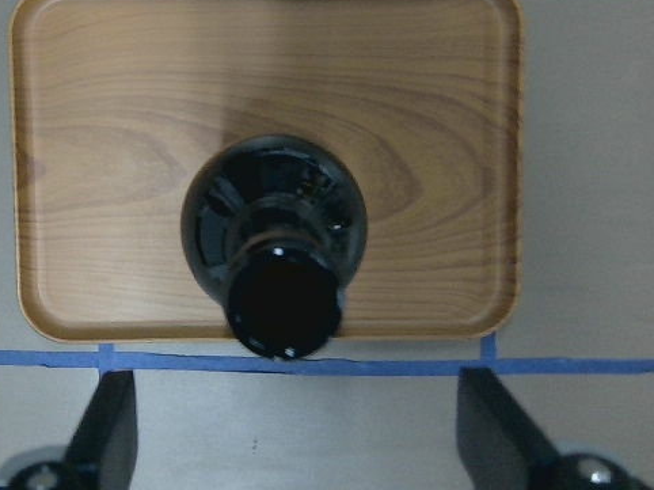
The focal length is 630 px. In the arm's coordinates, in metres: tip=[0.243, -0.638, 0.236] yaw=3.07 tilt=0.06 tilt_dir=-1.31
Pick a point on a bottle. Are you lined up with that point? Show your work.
Bottle: at (291, 276)
Where the gripper would land: (290, 368)
Offset right in the picture ≈ 0.001 m
Offset up in the picture ≈ 0.026 m
Picture right, in the arm's axes = (cos(yaw), sin(yaw)) = (cos(3.07), sin(3.07)) = (-0.997, 0.072)
Picture up, in the arm's axes = (-sin(yaw), cos(yaw)) = (-0.072, -0.997)
Move = offset right × picture right + offset up × picture up = 0.001 × (-0.997, 0.072) + 0.026 × (-0.072, -0.997) = (-0.003, -0.026) m
Goal = tip + move = (0.243, -0.638) + (-0.003, -0.026) = (0.240, -0.664) m
Distance to move = √((-0.003)² + (-0.026)²) = 0.026 m
Lined up (within 0.02 m)? 0.026 ≥ 0.02, so no
